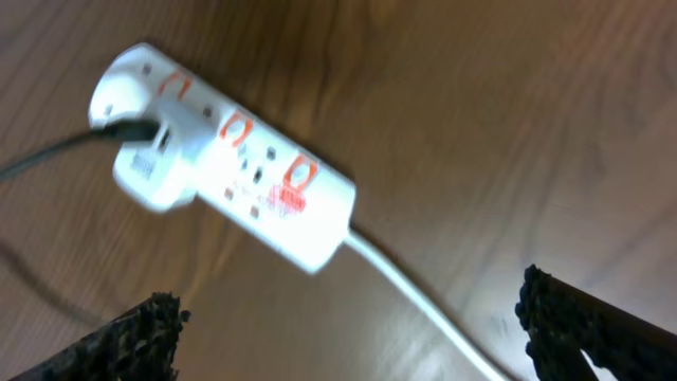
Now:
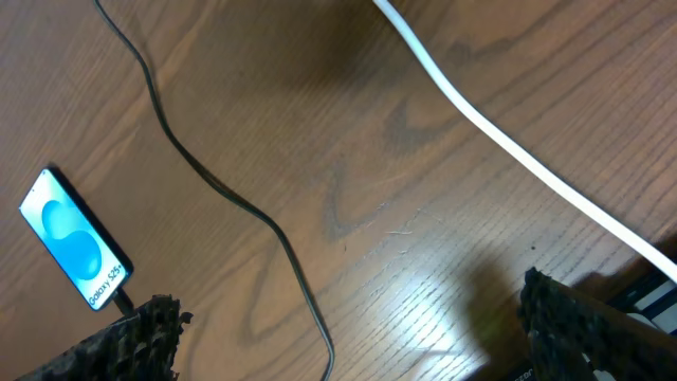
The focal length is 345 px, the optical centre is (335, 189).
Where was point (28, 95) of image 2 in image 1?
out of view
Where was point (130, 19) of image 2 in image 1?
[105, 285]
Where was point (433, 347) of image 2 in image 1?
out of view
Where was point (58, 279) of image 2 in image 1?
out of view
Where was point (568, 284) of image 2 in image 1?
out of view
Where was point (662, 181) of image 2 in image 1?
out of view
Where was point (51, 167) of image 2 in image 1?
out of view
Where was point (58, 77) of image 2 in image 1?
[17, 348]
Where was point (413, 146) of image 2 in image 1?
out of view
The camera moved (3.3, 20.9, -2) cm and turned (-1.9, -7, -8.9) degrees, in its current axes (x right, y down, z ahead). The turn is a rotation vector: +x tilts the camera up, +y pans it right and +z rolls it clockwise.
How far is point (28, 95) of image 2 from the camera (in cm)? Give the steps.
In image 1: out of view, so can't triangulate
Depth ≈ 37.9 cm
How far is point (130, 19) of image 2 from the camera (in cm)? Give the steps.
In image 1: (105, 285)
Lens distortion: small
With the camera's turn undone = (105, 285) rotated by (1.9, 7, 8.9) degrees = (153, 236)
Disparity in y = 236 - 19 = 217 px
Pixels from centre = 236 - 189 = 47 px
Depth = (focal length × move down - pixels from centre × move ahead) / disparity = (345 × 20.9 - 47 × (-2)) / 217 = (7210.5 - (-94)) / 217 = 7304.5 / 217 = 33.7 cm
